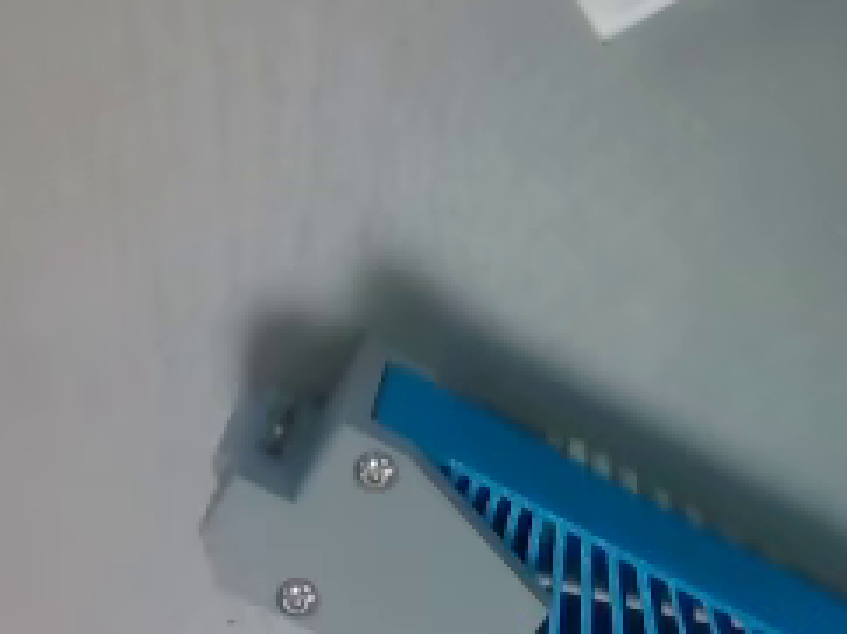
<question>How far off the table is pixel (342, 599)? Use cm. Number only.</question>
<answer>4.1</answer>
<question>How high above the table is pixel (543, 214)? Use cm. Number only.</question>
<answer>0.0</answer>
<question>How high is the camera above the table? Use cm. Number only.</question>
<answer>36.8</answer>
